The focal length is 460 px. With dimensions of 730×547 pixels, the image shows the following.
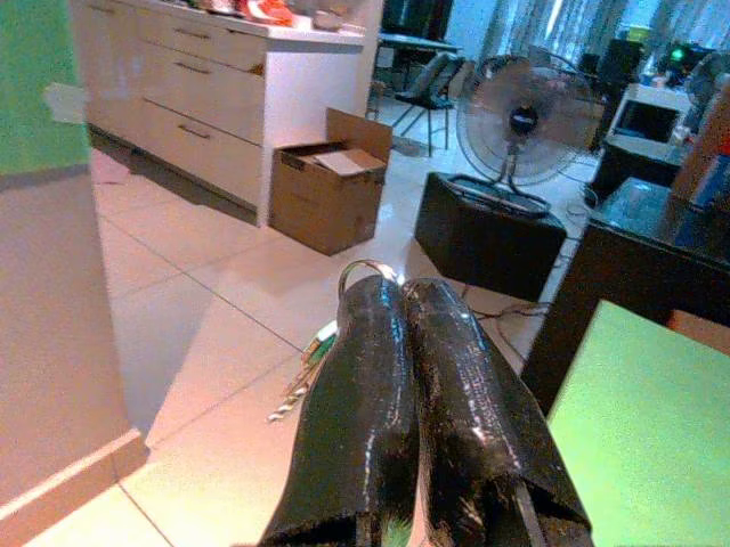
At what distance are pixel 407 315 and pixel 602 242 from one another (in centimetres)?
92.2

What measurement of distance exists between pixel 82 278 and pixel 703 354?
82.4 cm

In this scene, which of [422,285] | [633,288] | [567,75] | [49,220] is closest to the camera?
[422,285]

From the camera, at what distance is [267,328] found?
49.66 inches

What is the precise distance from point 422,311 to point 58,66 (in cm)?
62.1

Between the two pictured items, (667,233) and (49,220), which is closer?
(49,220)

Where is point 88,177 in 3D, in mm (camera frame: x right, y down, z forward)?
(-370, -124, 611)

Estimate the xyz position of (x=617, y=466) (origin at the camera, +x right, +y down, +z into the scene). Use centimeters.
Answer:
(20.6, 16.2, 37.8)

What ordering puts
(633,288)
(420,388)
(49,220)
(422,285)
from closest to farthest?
(420,388)
(422,285)
(49,220)
(633,288)

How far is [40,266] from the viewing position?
609 mm

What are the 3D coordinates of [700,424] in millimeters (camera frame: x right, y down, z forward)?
(318, 147, 438)

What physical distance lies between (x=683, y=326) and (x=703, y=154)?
0.485 m

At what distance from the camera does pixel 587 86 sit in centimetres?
134.3

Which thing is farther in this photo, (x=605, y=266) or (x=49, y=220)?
(x=605, y=266)

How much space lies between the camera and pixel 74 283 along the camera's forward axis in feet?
2.165

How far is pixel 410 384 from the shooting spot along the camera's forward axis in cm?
6.6

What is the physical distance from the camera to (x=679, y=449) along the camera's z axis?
40.6cm

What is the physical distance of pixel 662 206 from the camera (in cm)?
101.4

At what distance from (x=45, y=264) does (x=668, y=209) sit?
1.165 m

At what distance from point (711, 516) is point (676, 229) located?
2.330 feet

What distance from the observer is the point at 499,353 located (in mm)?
73

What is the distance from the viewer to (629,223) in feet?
2.943

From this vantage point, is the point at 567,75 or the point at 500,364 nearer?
the point at 500,364
